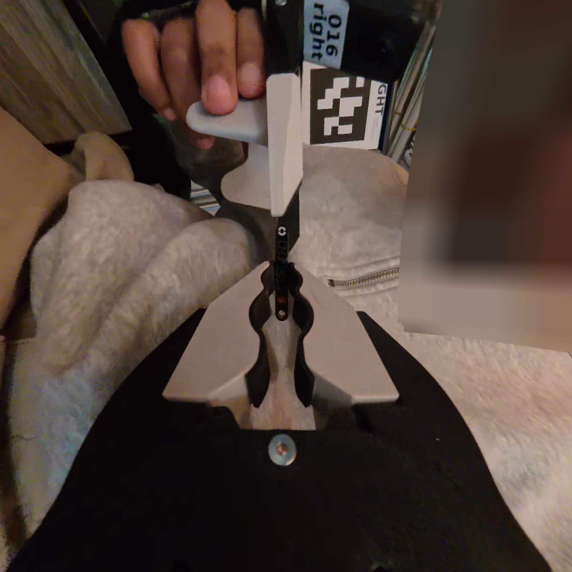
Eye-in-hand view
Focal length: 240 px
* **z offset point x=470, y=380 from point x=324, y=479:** 12.7 centimetres.
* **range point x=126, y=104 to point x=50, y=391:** 28.8 centimetres.
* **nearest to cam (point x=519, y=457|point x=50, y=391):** Point x=50, y=391.
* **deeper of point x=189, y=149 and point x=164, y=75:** Point x=189, y=149.
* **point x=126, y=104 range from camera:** 24.9 centimetres.
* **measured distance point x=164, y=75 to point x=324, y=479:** 21.6 centimetres.
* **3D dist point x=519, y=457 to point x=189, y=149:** 36.9 centimetres.
